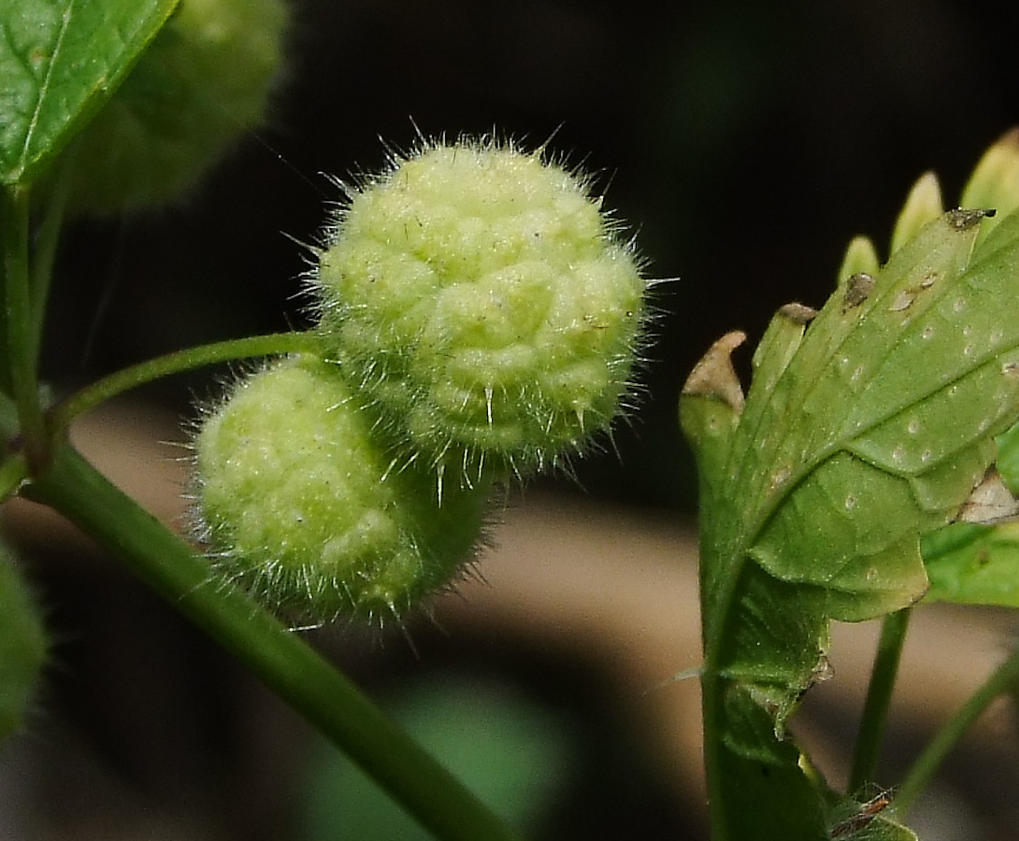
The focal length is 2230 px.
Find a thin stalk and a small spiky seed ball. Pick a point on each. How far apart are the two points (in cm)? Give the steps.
Thin stalk: pixel (269, 652), depth ≈ 7.0 cm
Small spiky seed ball: pixel (484, 306), depth ≈ 6.3 cm
Gap across the image ≈ 1.3 cm
Depth gap = 7.0 − 6.3 = 0.7 cm
Total distance = √(gap across the image² + depth gap²) = √(1.3² + 0.7²) = 1.5 cm
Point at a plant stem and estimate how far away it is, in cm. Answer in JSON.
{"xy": [178, 366], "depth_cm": 6.6}
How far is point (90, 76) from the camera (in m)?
0.065
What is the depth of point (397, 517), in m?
0.067
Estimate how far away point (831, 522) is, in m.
0.065
